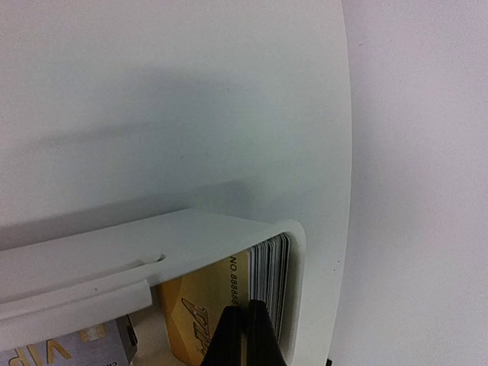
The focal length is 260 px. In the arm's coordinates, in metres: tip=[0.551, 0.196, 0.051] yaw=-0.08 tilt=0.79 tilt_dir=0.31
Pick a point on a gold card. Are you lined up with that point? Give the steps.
Gold card: pixel (200, 305)
Spot straight below the gripper: (216, 303)
Offset right in the picture: about -0.005 m
Offset up in the picture: about -0.001 m
Picture right, in the arm's axes = (cos(yaw), sin(yaw)) = (cos(-0.08), sin(-0.08)) = (0.997, -0.080)
Picture up, in the arm's axes = (-sin(yaw), cos(yaw)) = (0.080, 0.997)
Move = offset right * picture right + offset up * picture up = -0.005 * (0.997, -0.080) + (-0.001) * (0.080, 0.997) = (-0.005, -0.001) m
Target = tip + move = (0.551, 0.196) + (-0.005, -0.001) = (0.546, 0.195) m
Length of the move = sqrt((-0.005)^2 + (-0.001)^2) = 0.005 m
Lined up (within 0.02 m)? 0.005 < 0.02, so yes
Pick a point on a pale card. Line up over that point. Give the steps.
Pale card: pixel (69, 353)
Spot straight below the gripper: (216, 303)
Offset right in the picture: about -0.064 m
Offset up in the picture: about -0.008 m
Picture right, in the arm's axes = (cos(yaw), sin(yaw)) = (cos(-0.08), sin(-0.08)) = (0.997, -0.080)
Picture up, in the arm's axes = (-sin(yaw), cos(yaw)) = (0.080, 0.997)
Move = offset right * picture right + offset up * picture up = -0.064 * (0.997, -0.080) + (-0.008) * (0.080, 0.997) = (-0.064, -0.003) m
Target = tip + move = (0.551, 0.196) + (-0.064, -0.003) = (0.487, 0.193) m
Length of the move = sqrt((-0.064)^2 + (-0.003)^2) = 0.064 m
Lined up already (within 0.02 m)? 0.064 >= 0.02, so no
